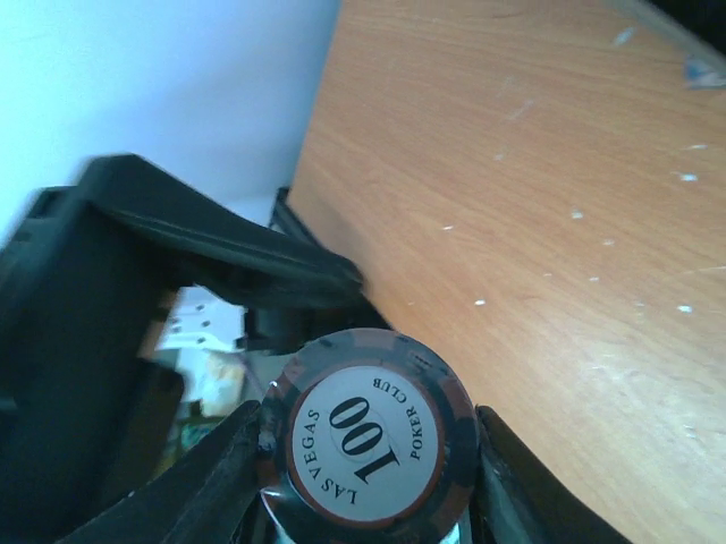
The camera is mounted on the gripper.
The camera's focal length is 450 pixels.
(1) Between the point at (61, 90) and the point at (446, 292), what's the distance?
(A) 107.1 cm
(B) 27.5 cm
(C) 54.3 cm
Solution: C
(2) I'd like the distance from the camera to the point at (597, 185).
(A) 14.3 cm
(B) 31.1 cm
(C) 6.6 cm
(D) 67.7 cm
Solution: B
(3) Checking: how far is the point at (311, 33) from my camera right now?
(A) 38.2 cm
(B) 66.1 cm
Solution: B
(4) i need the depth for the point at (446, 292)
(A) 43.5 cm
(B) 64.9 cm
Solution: A
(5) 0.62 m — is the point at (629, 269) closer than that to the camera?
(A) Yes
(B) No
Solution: A
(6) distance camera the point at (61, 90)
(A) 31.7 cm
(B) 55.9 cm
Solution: B
